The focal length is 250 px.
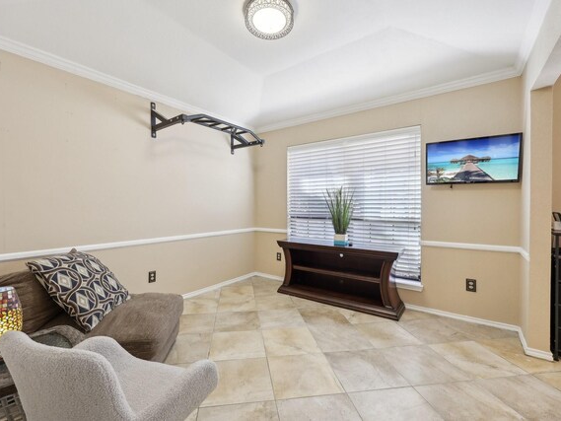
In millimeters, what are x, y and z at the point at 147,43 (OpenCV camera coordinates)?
(-1197, -1489, 2212)

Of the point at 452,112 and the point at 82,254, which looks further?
the point at 452,112

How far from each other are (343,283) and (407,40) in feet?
8.69

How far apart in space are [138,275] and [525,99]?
395cm

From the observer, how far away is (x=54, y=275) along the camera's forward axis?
160 cm

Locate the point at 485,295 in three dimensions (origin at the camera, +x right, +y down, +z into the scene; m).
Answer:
(2.01, 0.83, 2.58)

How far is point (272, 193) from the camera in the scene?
4.01 m

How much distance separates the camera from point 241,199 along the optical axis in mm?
3892

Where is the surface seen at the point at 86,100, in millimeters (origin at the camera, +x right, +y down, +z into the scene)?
(-1773, -1003, 2225)

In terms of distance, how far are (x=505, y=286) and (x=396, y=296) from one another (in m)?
0.95

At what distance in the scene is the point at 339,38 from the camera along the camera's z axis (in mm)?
2357

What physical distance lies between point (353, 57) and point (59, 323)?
3.28 metres

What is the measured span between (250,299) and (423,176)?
2467 mm

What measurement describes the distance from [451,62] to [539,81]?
0.75 m

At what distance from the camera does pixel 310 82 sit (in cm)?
295

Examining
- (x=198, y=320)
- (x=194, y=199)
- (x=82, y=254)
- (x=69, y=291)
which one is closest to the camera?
(x=69, y=291)

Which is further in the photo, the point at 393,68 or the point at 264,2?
the point at 393,68

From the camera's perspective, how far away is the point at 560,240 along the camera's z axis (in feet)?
6.95

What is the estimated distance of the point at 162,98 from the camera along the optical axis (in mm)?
2790

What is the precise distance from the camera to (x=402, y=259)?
3.03 m

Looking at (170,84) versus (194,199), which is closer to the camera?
(170,84)

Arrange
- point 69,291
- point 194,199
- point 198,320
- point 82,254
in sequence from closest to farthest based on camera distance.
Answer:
point 69,291 < point 82,254 < point 198,320 < point 194,199

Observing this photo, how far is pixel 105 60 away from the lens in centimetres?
220
